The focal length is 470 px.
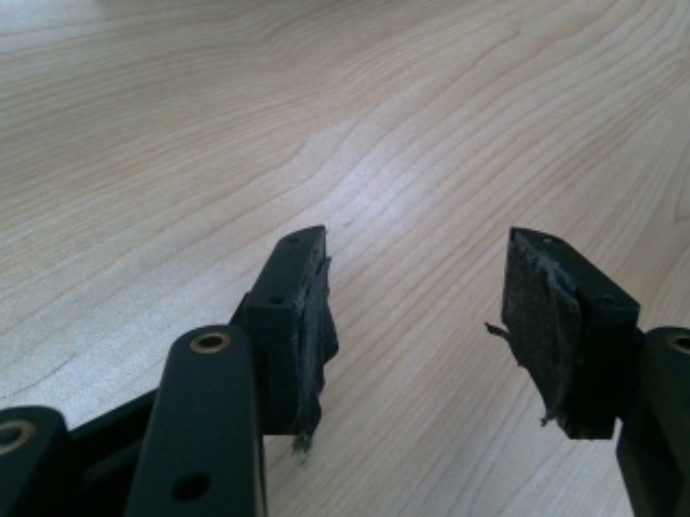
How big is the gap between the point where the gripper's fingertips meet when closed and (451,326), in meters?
0.06

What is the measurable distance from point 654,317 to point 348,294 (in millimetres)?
136

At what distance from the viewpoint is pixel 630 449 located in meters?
0.07

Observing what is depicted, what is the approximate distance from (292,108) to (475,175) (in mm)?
80

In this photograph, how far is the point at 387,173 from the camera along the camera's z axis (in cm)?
18.1

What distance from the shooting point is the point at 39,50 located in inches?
6.30

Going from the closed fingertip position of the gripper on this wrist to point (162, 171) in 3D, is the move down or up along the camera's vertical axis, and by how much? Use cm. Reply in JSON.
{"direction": "up", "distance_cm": 3.0}

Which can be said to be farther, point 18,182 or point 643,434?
point 18,182

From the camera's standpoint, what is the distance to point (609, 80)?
0.844 feet

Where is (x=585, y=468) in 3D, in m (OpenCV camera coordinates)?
(0.081, 0.071, 0.153)

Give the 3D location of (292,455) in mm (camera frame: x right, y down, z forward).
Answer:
(-14, 54, 129)

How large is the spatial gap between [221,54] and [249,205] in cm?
6.7

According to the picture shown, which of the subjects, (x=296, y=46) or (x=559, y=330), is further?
(x=296, y=46)

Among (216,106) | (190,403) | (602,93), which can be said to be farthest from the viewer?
(602,93)

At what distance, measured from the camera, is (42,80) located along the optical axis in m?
0.16

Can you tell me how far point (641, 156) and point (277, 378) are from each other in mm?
242

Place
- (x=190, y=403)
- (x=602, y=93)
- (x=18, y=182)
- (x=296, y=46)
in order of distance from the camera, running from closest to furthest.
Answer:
(x=190, y=403)
(x=18, y=182)
(x=296, y=46)
(x=602, y=93)

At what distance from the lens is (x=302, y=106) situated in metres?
0.18

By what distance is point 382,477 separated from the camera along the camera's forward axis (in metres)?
0.13

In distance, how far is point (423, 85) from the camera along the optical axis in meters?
0.21

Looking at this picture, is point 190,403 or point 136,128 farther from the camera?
point 136,128

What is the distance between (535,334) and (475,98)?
0.16m

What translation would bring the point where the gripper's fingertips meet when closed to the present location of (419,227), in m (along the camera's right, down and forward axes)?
(0.012, -0.014, 0.064)

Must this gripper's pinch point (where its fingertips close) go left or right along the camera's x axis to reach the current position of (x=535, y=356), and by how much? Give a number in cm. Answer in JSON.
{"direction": "right", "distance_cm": 2.2}

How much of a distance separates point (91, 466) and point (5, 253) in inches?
3.59

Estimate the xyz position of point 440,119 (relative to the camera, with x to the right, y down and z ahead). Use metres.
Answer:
(0.042, -0.061, 0.203)

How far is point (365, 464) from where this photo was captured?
0.13 metres
